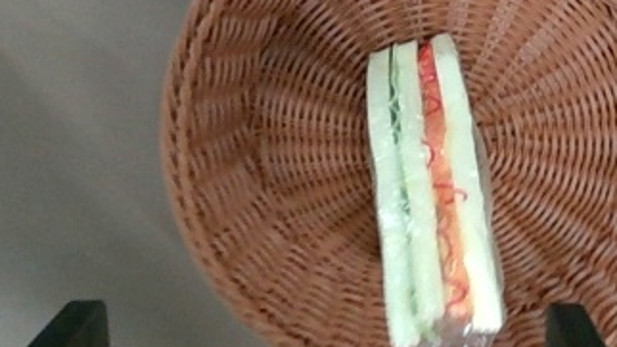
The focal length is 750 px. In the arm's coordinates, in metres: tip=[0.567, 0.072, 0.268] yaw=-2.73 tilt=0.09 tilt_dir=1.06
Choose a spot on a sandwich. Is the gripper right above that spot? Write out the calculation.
Sandwich: at (430, 202)
Going straight down, the gripper lands at: (394, 83)
Offset right in the picture ≈ 0.019 m
Offset up in the picture ≈ -0.046 m
Picture right, in the arm's axes = (cos(yaw), sin(yaw)) = (cos(-2.73), sin(-2.73)) = (-0.916, -0.400)
Picture up, in the arm's axes = (-sin(yaw), cos(yaw)) = (0.400, -0.916)
Move = offset right × picture right + offset up × picture up = 0.019 × (-0.916, -0.400) + (-0.046) × (0.400, -0.916) = (-0.036, 0.035) m
New position = tip + move = (0.567, 0.072) + (-0.036, 0.035) = (0.531, 0.107) m
Length of the move = √((-0.036)² + 0.035²) = 0.050 m
Lined up (within 0.02 m)? 0.050 ≥ 0.02, so no
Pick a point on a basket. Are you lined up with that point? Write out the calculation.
Basket: at (616, 83)
Going straight down, the gripper lands at: (394, 83)
Offset right in the picture ≈ 0.118 m
Offset up in the picture ≈ -0.008 m
Picture right, in the arm's axes = (cos(yaw), sin(yaw)) = (cos(-2.73), sin(-2.73)) = (-0.916, -0.400)
Picture up, in the arm's axes = (-sin(yaw), cos(yaw)) = (0.400, -0.916)
Move = offset right × picture right + offset up × picture up = 0.118 × (-0.916, -0.400) + (-0.008) × (0.400, -0.916) = (-0.111, -0.040) m
New position = tip + move = (0.567, 0.072) + (-0.111, -0.040) = (0.456, 0.032) m
Length of the move = √((-0.111)² + (-0.040)²) = 0.118 m
Lined up (within 0.02 m)? 0.118 ≥ 0.02, so no
